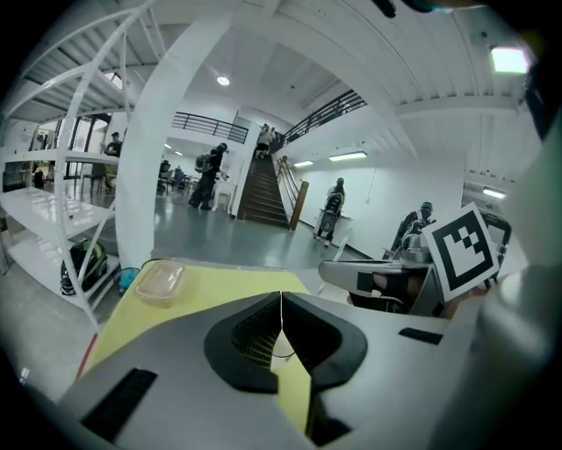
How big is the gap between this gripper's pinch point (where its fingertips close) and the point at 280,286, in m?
0.450

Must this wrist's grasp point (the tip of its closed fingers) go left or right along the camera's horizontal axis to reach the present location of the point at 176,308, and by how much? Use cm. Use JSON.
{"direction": "left", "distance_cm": 28.2}

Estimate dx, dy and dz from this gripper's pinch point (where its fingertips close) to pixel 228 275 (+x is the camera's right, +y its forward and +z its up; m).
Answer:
(-0.207, 0.370, -0.140)

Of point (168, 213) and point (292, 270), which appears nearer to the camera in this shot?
point (292, 270)

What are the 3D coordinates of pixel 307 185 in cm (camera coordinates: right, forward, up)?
(68.8, 318.4, 98.9)

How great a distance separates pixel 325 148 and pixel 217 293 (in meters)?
4.096

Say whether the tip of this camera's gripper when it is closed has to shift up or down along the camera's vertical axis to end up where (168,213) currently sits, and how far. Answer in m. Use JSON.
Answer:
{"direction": "up", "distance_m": 0.290}

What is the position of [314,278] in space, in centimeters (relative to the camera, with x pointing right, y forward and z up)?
(41.5, 150.0, -62.8)

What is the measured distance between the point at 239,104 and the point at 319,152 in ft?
17.075

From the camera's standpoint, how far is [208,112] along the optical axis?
4.719 m

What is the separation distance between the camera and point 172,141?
4.544 metres

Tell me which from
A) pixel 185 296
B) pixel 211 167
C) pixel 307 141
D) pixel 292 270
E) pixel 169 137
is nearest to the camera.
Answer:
pixel 185 296

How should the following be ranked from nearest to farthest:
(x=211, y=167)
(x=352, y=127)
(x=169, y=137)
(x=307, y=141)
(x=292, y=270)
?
1. (x=292, y=270)
2. (x=352, y=127)
3. (x=211, y=167)
4. (x=307, y=141)
5. (x=169, y=137)

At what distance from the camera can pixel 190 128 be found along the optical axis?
456.9cm

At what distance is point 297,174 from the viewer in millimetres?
5547

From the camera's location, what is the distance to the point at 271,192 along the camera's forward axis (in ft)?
13.604

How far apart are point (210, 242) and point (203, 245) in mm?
140

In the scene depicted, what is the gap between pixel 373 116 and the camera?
61.19 inches

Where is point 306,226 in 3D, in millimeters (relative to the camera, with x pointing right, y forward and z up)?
(864, 4365, -22)

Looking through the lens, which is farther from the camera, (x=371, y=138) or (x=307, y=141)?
(x=307, y=141)

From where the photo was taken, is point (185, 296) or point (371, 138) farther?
point (371, 138)

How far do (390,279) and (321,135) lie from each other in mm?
3649

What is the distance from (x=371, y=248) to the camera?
2583mm

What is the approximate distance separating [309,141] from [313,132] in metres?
0.273

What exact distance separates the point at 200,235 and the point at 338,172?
3.900 m

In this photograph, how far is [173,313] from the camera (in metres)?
0.250

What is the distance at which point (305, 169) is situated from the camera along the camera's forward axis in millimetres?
5231
